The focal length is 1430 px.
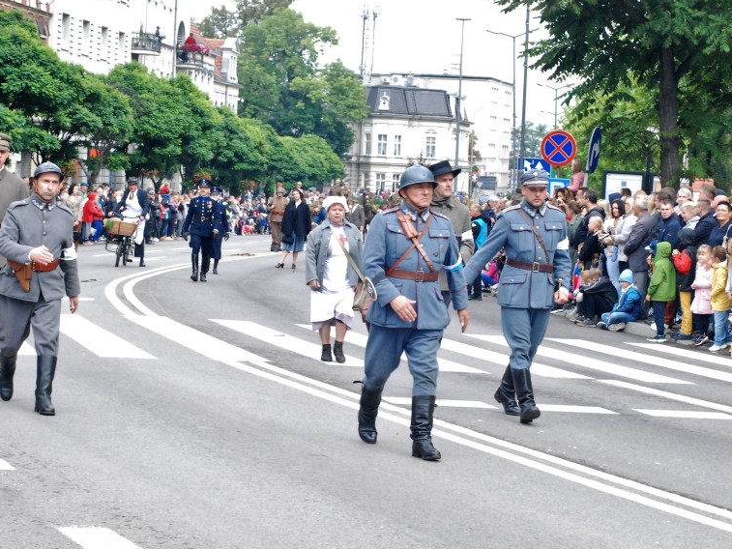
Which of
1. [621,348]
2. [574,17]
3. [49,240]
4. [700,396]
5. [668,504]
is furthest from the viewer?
[574,17]

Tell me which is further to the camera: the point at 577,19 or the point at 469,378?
the point at 577,19

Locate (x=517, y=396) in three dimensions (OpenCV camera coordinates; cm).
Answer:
(119, 96, 1118)

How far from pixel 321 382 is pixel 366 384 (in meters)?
3.47

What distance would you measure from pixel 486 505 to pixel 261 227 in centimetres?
6310

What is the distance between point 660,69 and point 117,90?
31549mm

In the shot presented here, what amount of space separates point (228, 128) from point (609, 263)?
5788 cm

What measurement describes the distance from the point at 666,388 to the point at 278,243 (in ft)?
89.0

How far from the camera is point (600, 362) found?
53.7ft

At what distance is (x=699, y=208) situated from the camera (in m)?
19.4

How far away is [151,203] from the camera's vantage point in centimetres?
4659

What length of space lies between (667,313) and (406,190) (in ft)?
37.6

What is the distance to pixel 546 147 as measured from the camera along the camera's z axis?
28449 mm

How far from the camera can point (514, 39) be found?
231ft

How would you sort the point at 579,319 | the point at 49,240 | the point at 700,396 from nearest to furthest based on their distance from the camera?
the point at 49,240 → the point at 700,396 → the point at 579,319

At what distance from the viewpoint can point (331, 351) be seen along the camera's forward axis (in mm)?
15210

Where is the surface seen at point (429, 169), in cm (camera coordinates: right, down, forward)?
(46, -76, 1032)

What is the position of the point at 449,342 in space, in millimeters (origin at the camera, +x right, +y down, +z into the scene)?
(1028, 843, 17663)

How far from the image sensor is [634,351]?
18.0 metres

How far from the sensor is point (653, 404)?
42.2ft

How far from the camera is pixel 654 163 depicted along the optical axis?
103 feet

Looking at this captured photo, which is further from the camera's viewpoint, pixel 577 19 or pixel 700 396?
pixel 577 19

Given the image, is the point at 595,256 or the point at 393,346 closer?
the point at 393,346
